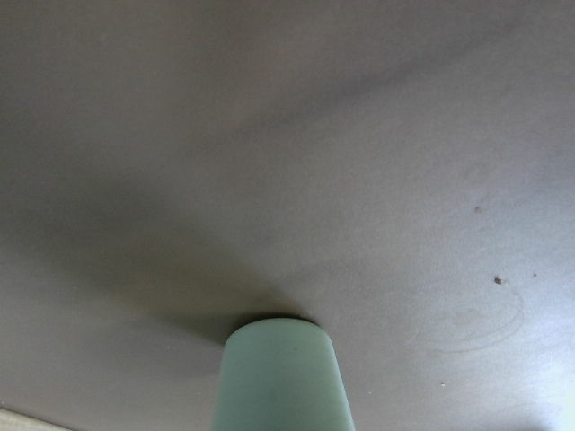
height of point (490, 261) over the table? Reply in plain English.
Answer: Its height is 0.000 m.
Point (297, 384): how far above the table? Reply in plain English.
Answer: Its height is 0.036 m.
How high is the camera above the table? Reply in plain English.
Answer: The camera is at 0.105 m.
